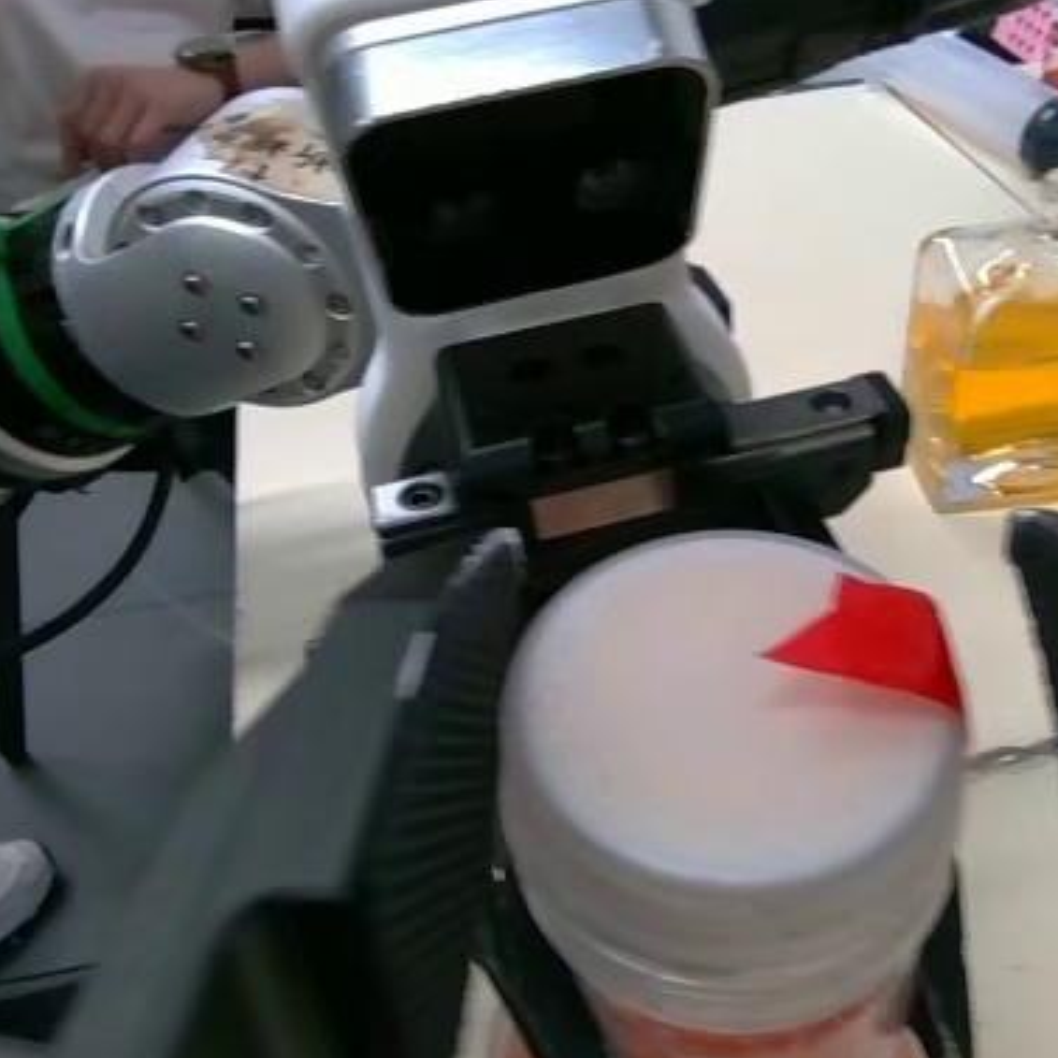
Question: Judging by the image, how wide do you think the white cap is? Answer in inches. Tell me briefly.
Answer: Approximately 1.5 inches.

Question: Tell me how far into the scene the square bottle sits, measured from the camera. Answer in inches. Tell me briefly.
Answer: Somewhere near 14.6 inches.

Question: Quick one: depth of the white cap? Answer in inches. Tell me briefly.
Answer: I'd estimate 3.6 inches.

